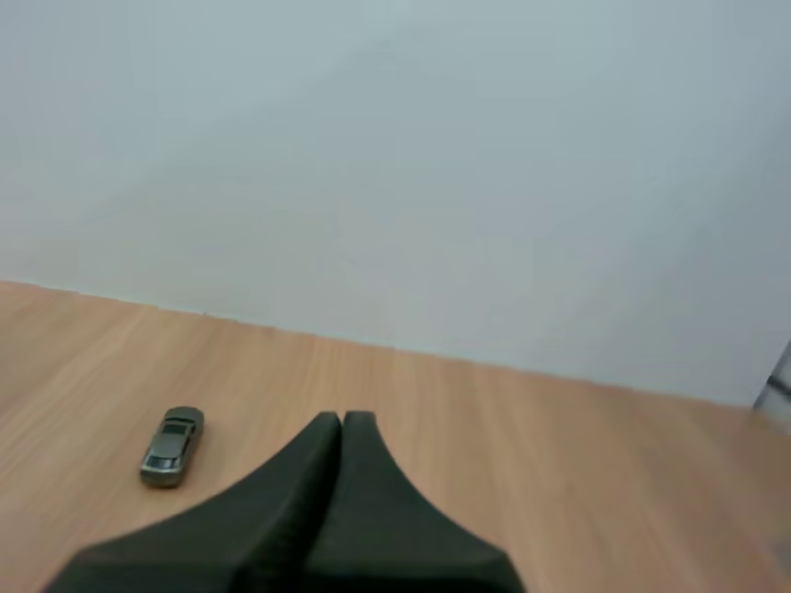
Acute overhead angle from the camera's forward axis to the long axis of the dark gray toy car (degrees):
9
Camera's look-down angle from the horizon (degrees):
23
